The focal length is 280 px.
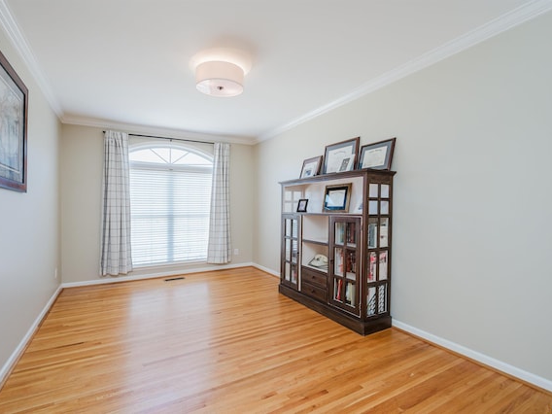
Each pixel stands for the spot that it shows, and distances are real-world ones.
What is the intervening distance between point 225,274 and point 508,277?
12.9 ft

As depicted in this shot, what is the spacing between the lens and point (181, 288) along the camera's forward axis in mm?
4156

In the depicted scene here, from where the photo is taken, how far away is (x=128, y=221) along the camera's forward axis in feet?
14.5

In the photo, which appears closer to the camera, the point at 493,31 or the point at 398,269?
the point at 493,31

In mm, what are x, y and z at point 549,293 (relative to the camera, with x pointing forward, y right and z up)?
(1927, 1831, -584)

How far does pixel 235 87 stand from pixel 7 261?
2301mm

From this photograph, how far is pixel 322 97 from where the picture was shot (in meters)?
3.48

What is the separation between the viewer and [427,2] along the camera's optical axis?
1.89 metres

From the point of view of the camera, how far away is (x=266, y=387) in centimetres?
190

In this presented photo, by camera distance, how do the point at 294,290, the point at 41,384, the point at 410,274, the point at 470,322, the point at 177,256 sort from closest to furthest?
the point at 41,384
the point at 470,322
the point at 410,274
the point at 294,290
the point at 177,256

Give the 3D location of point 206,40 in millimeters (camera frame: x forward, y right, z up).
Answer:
(2240, -572, 1361)

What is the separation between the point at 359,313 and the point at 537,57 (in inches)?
95.7

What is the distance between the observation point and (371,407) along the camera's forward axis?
5.67 ft

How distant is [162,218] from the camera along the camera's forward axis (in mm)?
4869

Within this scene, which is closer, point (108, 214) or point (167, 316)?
point (167, 316)

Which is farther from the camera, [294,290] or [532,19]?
[294,290]

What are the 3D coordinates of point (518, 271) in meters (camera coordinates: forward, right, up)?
(2.07, 1.75, -0.47)

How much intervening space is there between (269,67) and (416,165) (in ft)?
5.60

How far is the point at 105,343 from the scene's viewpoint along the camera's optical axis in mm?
2448

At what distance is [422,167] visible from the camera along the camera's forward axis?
105 inches

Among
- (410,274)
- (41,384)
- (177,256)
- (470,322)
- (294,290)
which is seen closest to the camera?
(41,384)

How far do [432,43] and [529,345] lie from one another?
242cm

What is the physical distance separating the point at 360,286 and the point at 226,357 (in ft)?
4.58
